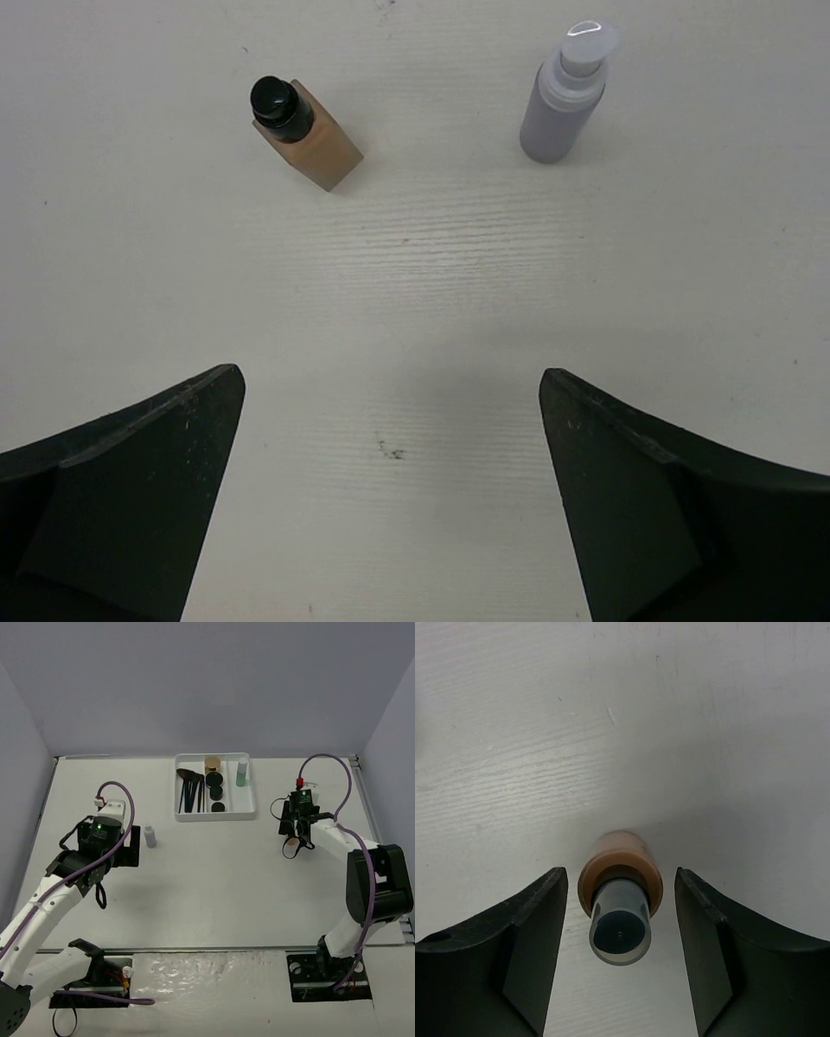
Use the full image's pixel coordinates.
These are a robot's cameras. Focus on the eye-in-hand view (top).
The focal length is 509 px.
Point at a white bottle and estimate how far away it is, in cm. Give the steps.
Pixel: (566, 94)
Opposite edges: (535, 80), (598, 102)
Size in pixels = sqrt((598 - 535)^2 + (102 - 80)^2) = 67 px
Real size ≈ 2.8 cm
Distance = focal length * real size / size in pixels = 509 * 2.8 / 67 = 21.3 cm
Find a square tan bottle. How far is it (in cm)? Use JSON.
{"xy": [316, 140], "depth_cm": 24.0}
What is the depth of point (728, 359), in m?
0.282
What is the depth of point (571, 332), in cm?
29.3
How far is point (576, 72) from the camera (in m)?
0.197
